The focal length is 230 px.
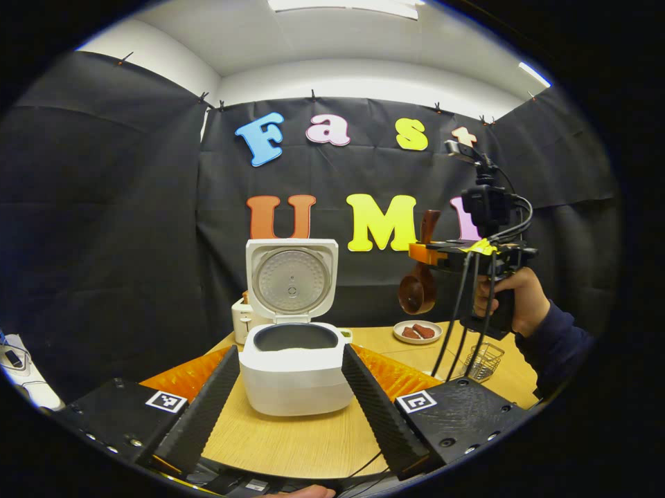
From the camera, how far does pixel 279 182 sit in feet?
3.319

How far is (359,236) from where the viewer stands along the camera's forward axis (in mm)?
1027

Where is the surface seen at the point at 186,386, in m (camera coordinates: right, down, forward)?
(-0.068, 0.079, 0.070)

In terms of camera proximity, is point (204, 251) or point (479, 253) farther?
point (204, 251)

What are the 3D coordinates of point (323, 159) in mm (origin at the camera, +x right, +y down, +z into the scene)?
(-34, -511, 1025)

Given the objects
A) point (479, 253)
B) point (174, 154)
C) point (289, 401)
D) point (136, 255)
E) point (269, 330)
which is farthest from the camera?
point (174, 154)

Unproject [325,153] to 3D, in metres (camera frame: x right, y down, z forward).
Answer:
(-0.022, -0.547, 1.024)

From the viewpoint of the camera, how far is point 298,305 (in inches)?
22.57

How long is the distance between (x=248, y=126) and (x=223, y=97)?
41.7cm

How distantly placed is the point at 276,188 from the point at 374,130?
653 mm

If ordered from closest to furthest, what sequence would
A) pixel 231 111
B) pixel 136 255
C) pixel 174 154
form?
pixel 136 255
pixel 174 154
pixel 231 111

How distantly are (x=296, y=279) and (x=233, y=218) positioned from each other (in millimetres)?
606

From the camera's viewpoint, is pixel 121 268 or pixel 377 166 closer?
pixel 121 268

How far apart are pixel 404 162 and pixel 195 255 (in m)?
1.179

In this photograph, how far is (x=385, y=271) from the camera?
1.020 metres

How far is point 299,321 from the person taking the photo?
576 millimetres

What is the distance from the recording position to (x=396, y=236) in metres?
1.033

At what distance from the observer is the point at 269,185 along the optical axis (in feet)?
3.298

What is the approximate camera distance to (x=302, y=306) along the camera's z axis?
1.891 ft

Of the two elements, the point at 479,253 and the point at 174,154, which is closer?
the point at 479,253

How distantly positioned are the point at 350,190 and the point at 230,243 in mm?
643

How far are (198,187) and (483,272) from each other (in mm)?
1174

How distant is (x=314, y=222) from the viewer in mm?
1022
